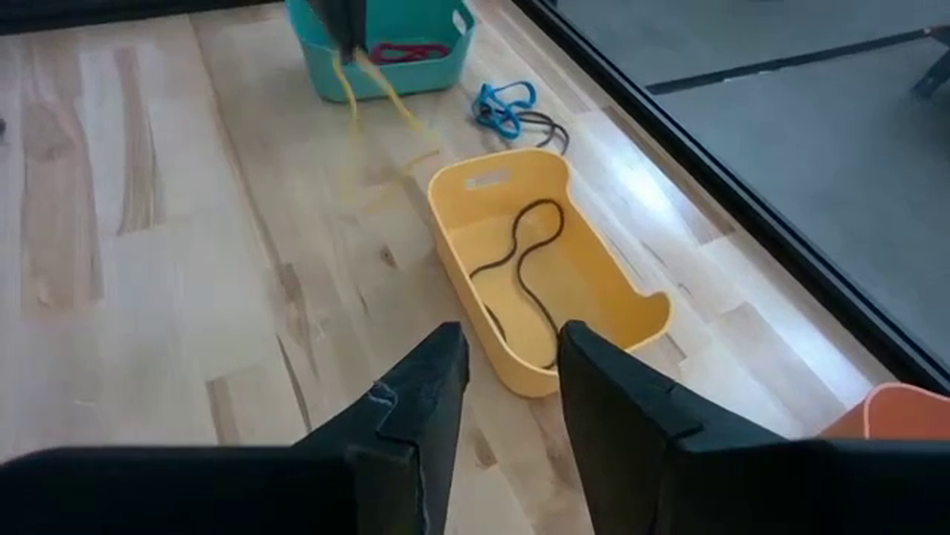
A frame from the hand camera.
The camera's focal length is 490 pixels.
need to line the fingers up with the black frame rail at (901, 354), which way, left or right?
From what I can see, right.

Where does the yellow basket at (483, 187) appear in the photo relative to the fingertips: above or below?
In the photo, the yellow basket at (483, 187) is above the fingertips.

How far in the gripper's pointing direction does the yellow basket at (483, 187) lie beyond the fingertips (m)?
The yellow basket at (483, 187) is 0.236 m ahead.

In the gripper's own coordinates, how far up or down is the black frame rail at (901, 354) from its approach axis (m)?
Shift 0.114 m down.

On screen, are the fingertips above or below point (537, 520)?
The fingertips appear above point (537, 520) in the photo.

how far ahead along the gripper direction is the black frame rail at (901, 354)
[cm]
The black frame rail at (901, 354): 18.3 cm.

